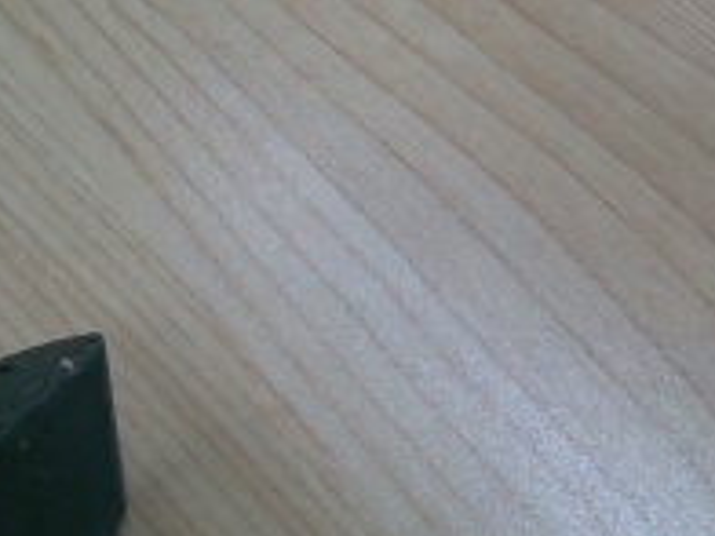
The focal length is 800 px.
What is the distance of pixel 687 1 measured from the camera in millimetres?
133

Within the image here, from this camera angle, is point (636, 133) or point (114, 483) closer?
point (114, 483)

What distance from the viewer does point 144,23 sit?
14.0 cm

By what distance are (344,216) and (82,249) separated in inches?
1.49

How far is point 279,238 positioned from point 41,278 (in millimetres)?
34

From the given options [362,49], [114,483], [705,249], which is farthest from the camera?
[362,49]

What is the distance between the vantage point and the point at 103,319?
0.112 m

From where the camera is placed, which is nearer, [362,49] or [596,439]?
[596,439]

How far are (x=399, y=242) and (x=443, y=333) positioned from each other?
0.051ft

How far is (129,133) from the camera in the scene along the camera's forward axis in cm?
12.8

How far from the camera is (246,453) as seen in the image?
0.101 m

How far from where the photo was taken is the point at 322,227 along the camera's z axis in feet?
0.382

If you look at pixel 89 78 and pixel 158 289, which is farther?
pixel 89 78

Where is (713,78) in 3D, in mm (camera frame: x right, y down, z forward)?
(57, -31, 124)

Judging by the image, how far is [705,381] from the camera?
0.327 ft

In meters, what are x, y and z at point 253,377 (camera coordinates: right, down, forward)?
(-0.013, 0.015, 0.106)

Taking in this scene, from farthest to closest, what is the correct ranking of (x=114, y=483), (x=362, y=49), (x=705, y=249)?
(x=362, y=49) → (x=705, y=249) → (x=114, y=483)

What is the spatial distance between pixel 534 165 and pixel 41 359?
7.3 centimetres

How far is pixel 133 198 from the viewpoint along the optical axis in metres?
0.122

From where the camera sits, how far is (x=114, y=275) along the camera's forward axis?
0.116 metres

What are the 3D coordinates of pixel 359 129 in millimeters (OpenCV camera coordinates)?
(1, -21, 125)

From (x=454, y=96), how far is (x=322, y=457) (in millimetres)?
61
